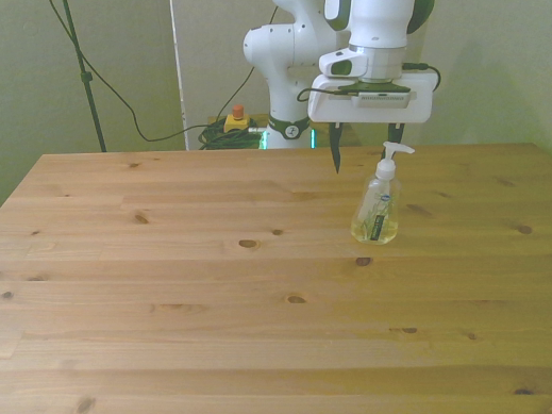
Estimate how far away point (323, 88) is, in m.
0.67
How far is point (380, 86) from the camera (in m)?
0.66
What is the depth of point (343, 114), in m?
0.70
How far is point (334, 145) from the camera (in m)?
0.73
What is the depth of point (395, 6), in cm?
59.4
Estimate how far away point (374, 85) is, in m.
0.66
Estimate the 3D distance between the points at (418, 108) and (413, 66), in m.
0.07
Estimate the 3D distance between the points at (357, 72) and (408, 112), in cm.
11.8
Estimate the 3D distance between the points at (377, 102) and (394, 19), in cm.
13.2
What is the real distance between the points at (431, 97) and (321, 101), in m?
0.17
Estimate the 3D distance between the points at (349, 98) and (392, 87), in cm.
6.9
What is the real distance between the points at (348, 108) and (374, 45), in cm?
10.8
